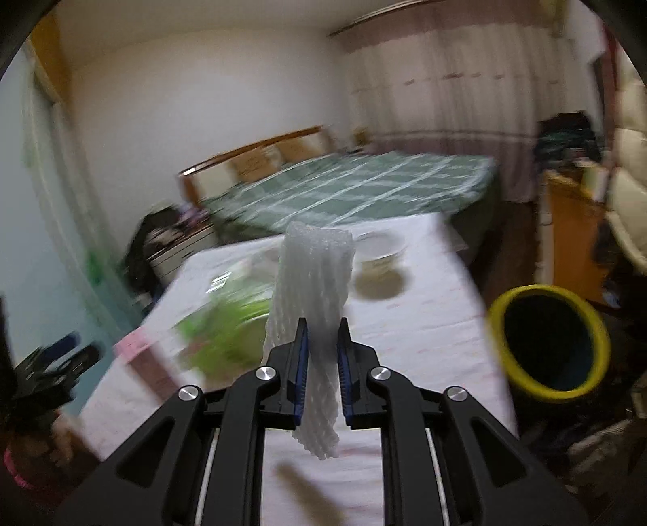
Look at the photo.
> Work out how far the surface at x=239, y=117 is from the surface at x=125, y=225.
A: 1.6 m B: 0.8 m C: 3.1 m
A: 1.6 m
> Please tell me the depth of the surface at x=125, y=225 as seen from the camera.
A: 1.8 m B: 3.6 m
A: 1.8 m
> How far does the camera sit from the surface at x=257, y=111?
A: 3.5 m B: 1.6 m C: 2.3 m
C: 2.3 m
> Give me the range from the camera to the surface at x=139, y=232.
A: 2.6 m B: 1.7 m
B: 1.7 m
